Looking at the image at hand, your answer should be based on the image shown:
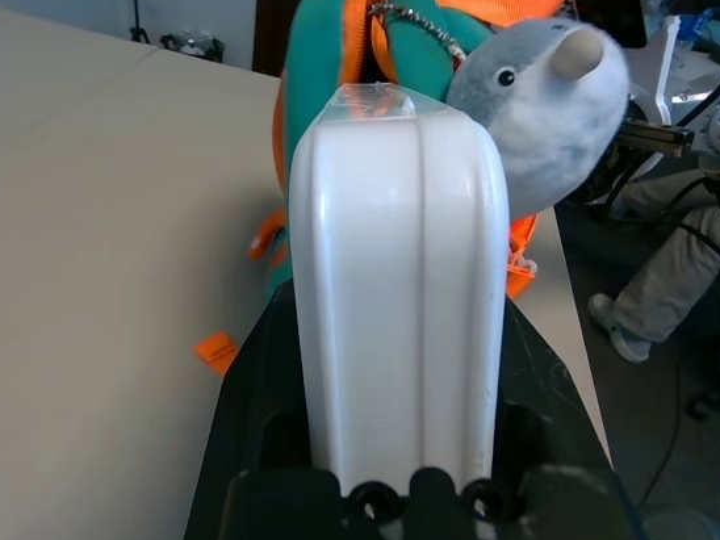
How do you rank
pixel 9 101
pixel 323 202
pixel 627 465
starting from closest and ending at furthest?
pixel 323 202, pixel 9 101, pixel 627 465

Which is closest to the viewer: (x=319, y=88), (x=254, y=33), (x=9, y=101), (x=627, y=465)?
(x=319, y=88)

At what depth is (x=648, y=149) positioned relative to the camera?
0.31 m

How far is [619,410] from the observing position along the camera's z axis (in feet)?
4.89

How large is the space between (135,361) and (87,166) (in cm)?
24.6

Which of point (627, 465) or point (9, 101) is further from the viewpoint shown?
point (627, 465)

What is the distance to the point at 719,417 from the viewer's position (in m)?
1.55

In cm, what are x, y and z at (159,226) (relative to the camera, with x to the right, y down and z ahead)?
(-17.2, -3.7, 44.1)

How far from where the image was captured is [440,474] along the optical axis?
0.218ft

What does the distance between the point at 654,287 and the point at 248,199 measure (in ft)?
4.55

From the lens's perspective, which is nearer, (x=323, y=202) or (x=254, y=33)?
(x=323, y=202)

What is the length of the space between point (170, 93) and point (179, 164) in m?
0.18

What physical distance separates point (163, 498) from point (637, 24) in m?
0.38

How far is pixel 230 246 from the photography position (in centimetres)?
44.2

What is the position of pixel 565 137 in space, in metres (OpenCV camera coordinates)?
(0.073, -0.047, 0.186)

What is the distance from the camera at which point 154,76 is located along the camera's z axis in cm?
67.9

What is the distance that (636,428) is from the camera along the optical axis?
1449 mm

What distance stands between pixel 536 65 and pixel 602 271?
1927mm

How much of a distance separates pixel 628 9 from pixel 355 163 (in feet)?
1.01

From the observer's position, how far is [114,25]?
2.29 metres

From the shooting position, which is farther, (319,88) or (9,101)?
(9,101)

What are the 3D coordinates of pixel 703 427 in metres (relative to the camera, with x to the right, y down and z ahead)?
(0.983, 0.452, 1.505)

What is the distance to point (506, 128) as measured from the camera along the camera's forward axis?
0.610 ft
